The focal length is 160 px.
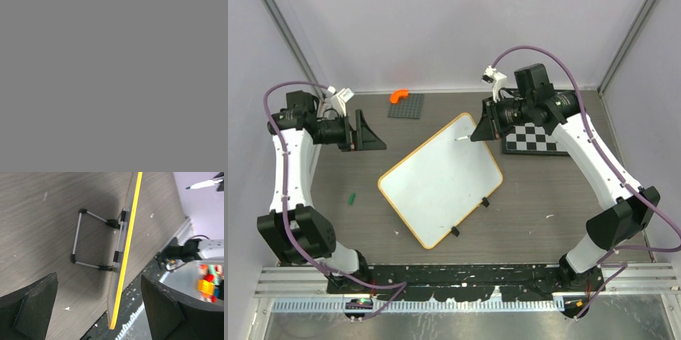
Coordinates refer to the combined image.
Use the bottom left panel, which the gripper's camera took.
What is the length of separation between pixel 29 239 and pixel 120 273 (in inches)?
9.59

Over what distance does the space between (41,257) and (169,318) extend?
342 mm

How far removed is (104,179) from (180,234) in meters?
0.536

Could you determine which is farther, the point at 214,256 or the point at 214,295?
the point at 214,295

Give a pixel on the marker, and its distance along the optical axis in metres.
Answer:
(203, 184), 0.258 metres

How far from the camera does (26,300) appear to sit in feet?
0.275

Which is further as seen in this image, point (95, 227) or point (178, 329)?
point (95, 227)

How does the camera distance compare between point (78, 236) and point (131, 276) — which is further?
point (131, 276)

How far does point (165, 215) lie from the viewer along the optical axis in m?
0.746

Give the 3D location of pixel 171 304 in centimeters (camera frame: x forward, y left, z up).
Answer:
(8.7, -3.2, -2.6)

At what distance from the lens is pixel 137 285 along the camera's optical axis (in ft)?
1.988

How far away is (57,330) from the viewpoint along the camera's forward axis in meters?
0.390

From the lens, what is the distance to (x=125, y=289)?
1.845ft

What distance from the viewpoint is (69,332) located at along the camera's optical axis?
1.358 ft

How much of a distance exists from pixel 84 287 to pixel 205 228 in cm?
78.8

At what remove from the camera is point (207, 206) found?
32.80 inches

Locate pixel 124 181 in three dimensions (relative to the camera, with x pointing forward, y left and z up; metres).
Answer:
(0.559, -0.044, 0.264)

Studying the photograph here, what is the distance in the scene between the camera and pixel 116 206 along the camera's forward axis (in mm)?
534
